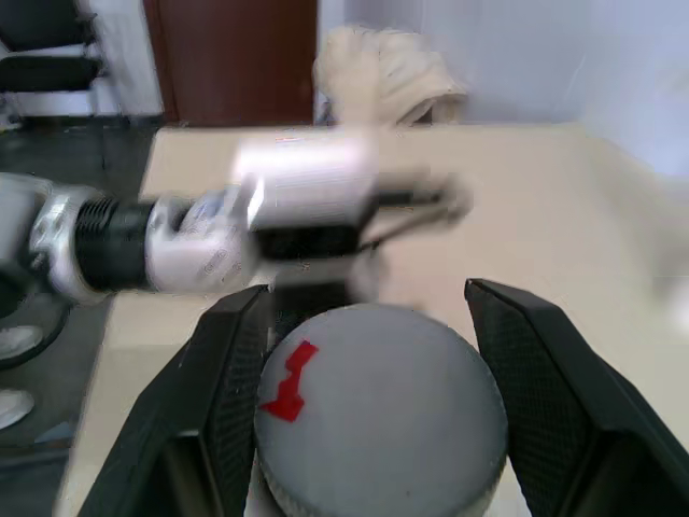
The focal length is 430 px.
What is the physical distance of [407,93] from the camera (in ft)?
4.016

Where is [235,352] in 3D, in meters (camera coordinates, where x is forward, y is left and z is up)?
(0.071, 0.017, -0.016)

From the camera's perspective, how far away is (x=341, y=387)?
0.260 feet

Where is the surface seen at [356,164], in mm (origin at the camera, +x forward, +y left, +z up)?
(134, -5, 28)

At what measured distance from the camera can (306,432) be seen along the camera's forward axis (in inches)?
2.93

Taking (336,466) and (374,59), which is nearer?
(336,466)

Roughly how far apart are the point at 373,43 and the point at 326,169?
4.281ft

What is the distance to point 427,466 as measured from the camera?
69 mm

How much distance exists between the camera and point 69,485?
0.258 meters

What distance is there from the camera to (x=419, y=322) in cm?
9.1

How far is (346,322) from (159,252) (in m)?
0.171

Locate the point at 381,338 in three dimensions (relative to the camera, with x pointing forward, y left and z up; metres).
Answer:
(0.087, -0.009, -0.017)

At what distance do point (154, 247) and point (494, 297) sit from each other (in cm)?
19.3

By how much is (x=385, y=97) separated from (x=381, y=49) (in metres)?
0.159

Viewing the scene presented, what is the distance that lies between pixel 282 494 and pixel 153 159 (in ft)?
1.968

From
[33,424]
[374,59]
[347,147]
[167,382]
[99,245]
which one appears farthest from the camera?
[374,59]

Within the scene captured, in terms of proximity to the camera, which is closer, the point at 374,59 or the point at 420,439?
the point at 420,439

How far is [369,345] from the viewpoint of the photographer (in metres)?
0.086

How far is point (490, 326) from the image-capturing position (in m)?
0.091

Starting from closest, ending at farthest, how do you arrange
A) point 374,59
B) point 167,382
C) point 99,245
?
1. point 167,382
2. point 99,245
3. point 374,59

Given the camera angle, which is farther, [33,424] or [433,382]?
[33,424]

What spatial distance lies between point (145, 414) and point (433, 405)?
4.7 cm

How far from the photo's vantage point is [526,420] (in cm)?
7.4
